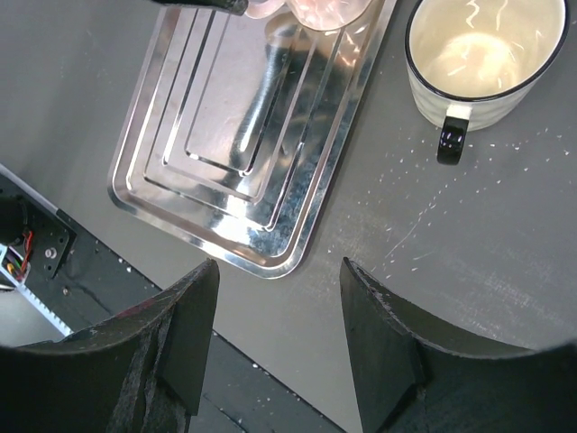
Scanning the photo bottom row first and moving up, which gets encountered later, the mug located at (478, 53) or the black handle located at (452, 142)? the mug
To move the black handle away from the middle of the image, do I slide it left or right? right
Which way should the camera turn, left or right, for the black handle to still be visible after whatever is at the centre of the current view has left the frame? right
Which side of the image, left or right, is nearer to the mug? right
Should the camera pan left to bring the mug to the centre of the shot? no
